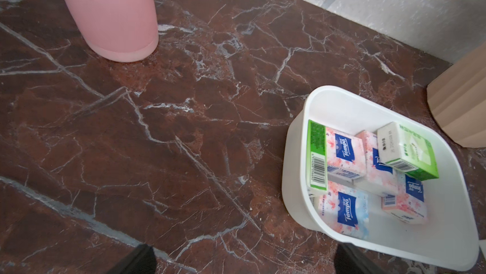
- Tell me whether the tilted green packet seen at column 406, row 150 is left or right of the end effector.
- right
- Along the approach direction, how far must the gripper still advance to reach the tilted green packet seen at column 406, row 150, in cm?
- 14.9 cm
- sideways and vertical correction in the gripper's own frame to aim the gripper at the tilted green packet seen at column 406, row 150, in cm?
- right 20.5 cm, down 2.6 cm
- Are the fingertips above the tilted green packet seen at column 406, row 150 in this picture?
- no
